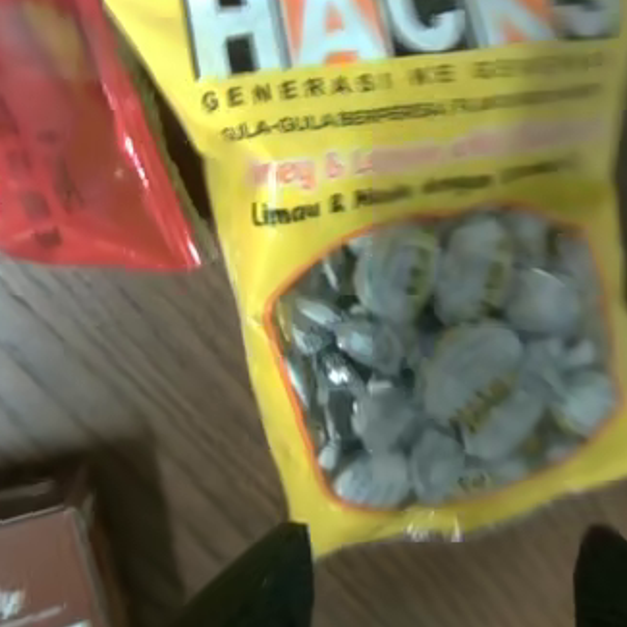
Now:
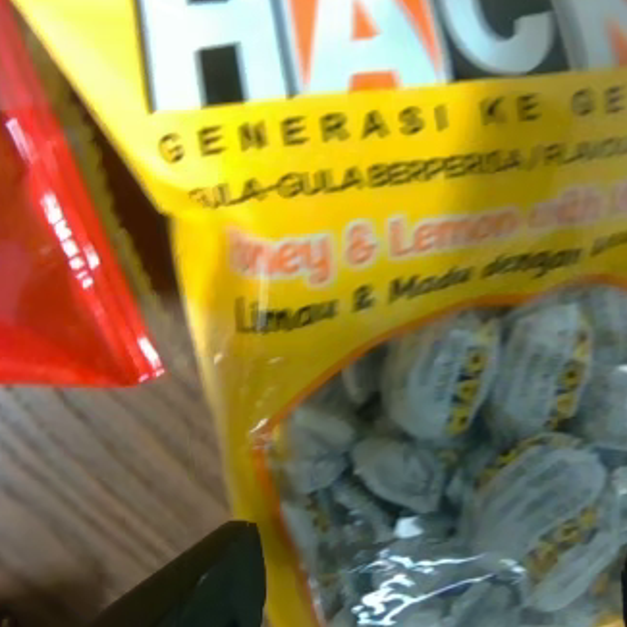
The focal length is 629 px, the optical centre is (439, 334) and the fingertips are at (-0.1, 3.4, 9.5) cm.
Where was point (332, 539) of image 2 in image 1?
[321, 395]
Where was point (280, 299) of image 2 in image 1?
[281, 201]
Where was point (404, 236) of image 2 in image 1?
[362, 160]
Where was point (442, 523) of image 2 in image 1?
[402, 384]
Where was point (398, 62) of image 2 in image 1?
[357, 45]
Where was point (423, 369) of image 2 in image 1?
[384, 266]
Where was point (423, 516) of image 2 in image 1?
[388, 378]
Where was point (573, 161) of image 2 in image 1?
[480, 111]
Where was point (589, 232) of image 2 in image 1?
[497, 164]
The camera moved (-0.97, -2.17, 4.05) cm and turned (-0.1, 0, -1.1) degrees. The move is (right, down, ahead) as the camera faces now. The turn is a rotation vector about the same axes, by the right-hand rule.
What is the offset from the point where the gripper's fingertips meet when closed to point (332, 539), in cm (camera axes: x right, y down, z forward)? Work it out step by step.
In image 1: (321, 395)
Lens distortion: small
Without the rotation = (321, 395) rotated by (0.1, 0, 1.1) degrees = (320, 392)
Parallax in y = 392 - 539 = -147 px
Pixels from centre = 392 - 334 = 58 px
Depth = (focal length × move down - pixels from centre × move ahead) / parallax = (629 × (-2.17) - 58 × 4.05) / (-147) = (-1364.93 - 234.9) / (-147) = -1599.83 / (-147) = 10.9 cm
Right of the camera = (x - centre x) × depth / focal length = (332 - 439) × 10.9 / 629 = -1.9 cm
Down from the camera = (y - centre y) × depth / focal length = (539 - 334) × 10.9 / 629 = 3.6 cm
From the fingertips = (right, down, depth) - fingertips = (-1.9, 3.6, 10.9) - (-0.1, 3.4, 9.5) = (-1.8, 0.2, 1.4) cm
Between the fingers? maybe
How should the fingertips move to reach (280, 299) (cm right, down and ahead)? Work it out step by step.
In image 1: (281, 201)
Lens distortion: small
Without the rotation = (281, 201) rotated by (0.1, 0, 1.1) degrees = (284, 197)
Parallax in y = 197 - 299 = -102 px
Pixels from centre = 197 - 334 = -137 px
Depth = (focal length × move down - pixels from centre × move ahead) / parallax = (629 × (-2.17) - (-137) × 4.05) / (-102) = (-1364.93 - (-554.85)) / (-102) = -810.08 / (-102) = 7.9 cm
Right of the camera = (x - centre x) × depth / focal length = (280 - 439) × 7.9 / 629 = -2.0 cm
Down from the camera = (y - centre y) × depth / focal length = (299 - 334) × 7.9 / 629 = -0.4 cm
From the fingertips = (right, down, depth) - fingertips = (-2.0, -0.4, 7.9) - (-0.1, 3.4, 9.5) = (-1.9, -3.8, -1.6) cm
Between the fingers? no
